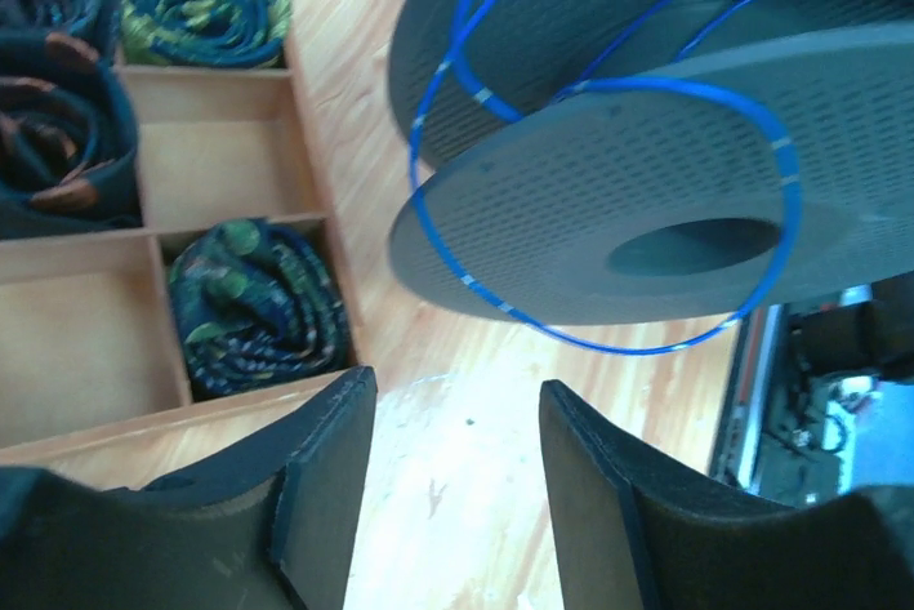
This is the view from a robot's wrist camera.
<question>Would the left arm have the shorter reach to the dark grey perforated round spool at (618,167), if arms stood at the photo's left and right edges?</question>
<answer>no</answer>
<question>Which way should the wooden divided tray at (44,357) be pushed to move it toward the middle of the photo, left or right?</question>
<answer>right</answer>
